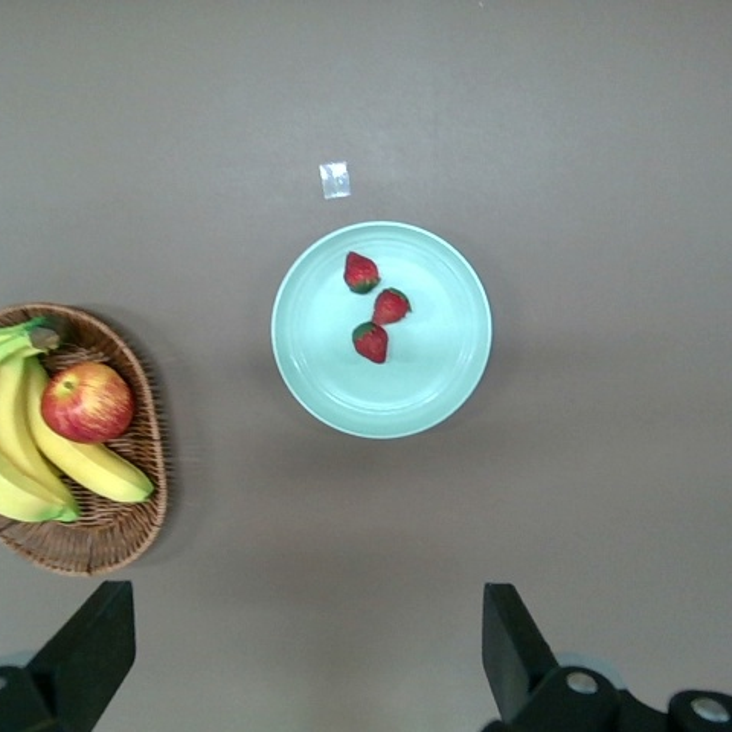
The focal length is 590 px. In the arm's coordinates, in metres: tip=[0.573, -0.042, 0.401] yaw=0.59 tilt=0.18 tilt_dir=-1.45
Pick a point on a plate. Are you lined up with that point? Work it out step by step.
Plate: pixel (439, 346)
Where the gripper would land: (370, 339)
Gap right in the picture: about 0.064 m
Gap up in the picture: about -0.013 m
Picture right, in the arm's axes = (cos(yaw), sin(yaw)) = (cos(0.59), sin(0.59)) = (0.831, 0.556)
Picture up, in the arm's axes = (-sin(yaw), cos(yaw)) = (-0.556, 0.831)
Move = gap right * picture right + gap up * picture up = 0.064 * (0.831, 0.556) + (-0.013) * (-0.556, 0.831) = (0.060, 0.025) m
Target = tip + move = (0.573, -0.042) + (0.060, 0.025) = (0.633, -0.017) m
Distance to move = sqrt(0.060^2 + 0.025^2) = 0.065 m
Lined up (within 0.02 m)? 0.065 >= 0.02, so no
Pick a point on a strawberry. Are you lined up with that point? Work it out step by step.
Strawberry: pixel (362, 275)
Where the gripper would land: (370, 339)
Gap right in the picture: about -0.006 m
Gap up in the picture: about 0.056 m
Picture right, in the arm's axes = (cos(yaw), sin(yaw)) = (cos(0.59), sin(0.59)) = (0.831, 0.556)
Picture up, in the arm's axes = (-sin(yaw), cos(yaw)) = (-0.556, 0.831)
Move = gap right * picture right + gap up * picture up = -0.006 * (0.831, 0.556) + 0.056 * (-0.556, 0.831) = (-0.036, 0.043) m
Target = tip + move = (0.573, -0.042) + (-0.036, 0.043) = (0.537, 0.001) m
Distance to move = sqrt((-0.036)^2 + 0.043^2) = 0.056 m
Lined up (within 0.02 m)? 0.056 >= 0.02, so no
